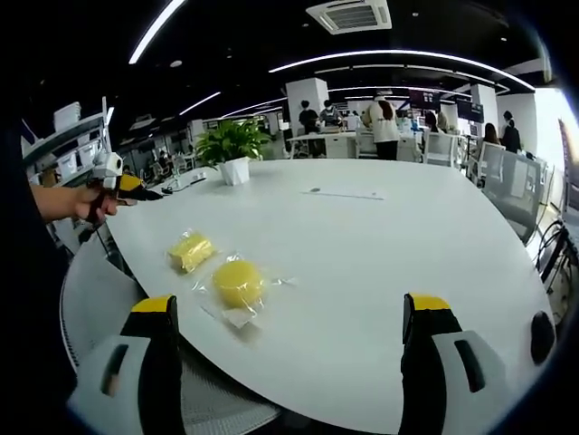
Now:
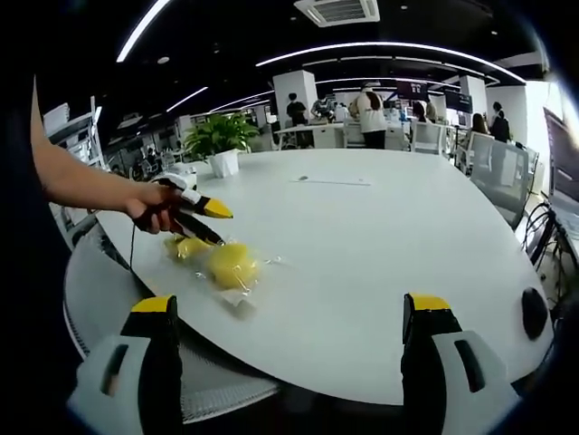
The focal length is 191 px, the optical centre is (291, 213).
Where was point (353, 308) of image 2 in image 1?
[363, 335]
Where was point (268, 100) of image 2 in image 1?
[280, 107]
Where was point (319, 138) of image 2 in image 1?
[331, 147]
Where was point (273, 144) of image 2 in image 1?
[285, 152]
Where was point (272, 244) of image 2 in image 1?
[281, 261]
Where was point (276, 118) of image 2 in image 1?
[288, 125]
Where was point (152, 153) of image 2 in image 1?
[164, 156]
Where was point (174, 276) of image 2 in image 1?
[177, 288]
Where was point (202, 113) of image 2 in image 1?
[214, 118]
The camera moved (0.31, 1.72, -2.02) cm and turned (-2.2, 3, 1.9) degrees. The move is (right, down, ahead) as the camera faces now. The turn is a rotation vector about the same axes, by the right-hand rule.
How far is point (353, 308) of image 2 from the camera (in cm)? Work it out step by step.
In image 1: (363, 335)
Lens distortion: too large to triangulate
Depth by eye ≈ 22.6 cm
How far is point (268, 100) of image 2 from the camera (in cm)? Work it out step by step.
In image 1: (280, 107)
Lens distortion: too large to triangulate
Depth by eye ≈ 543.7 cm
